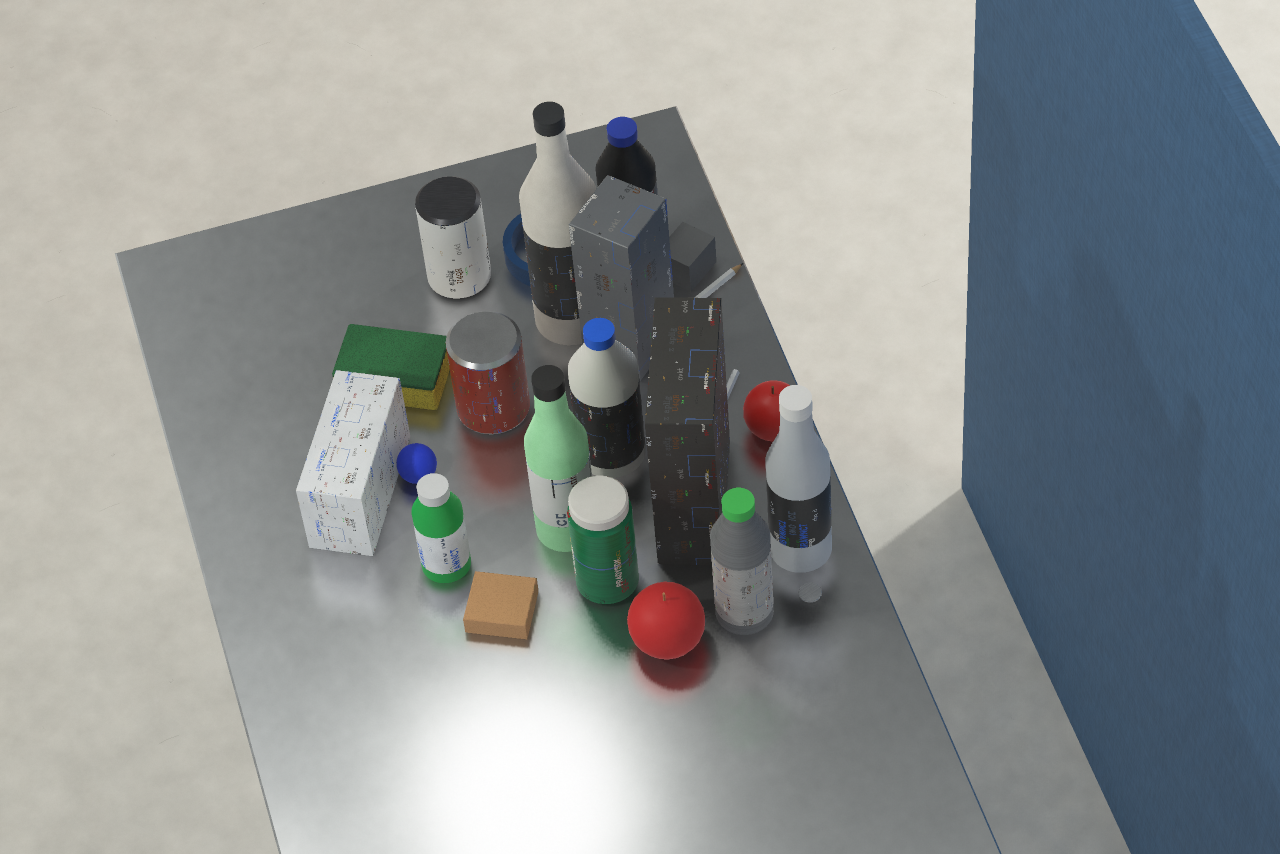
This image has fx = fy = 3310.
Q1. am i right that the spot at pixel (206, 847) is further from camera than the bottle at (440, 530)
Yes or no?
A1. yes

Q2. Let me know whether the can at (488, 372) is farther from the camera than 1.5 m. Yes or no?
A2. yes

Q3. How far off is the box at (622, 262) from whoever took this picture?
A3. ~3.18 m

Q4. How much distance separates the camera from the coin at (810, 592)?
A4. ~3.15 m

